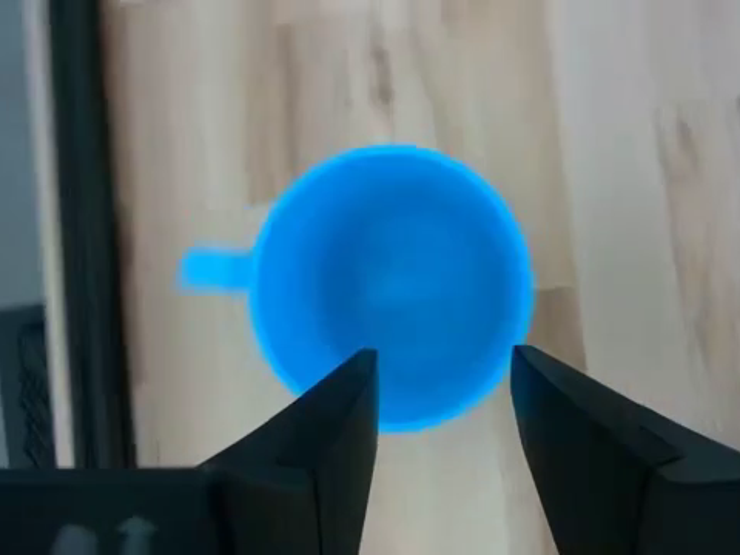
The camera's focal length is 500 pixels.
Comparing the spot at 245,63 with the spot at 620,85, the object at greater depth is the spot at 245,63.
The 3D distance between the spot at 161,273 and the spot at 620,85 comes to 24.5cm.
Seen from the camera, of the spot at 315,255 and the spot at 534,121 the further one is the spot at 534,121.
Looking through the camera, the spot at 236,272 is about 25.5cm away.
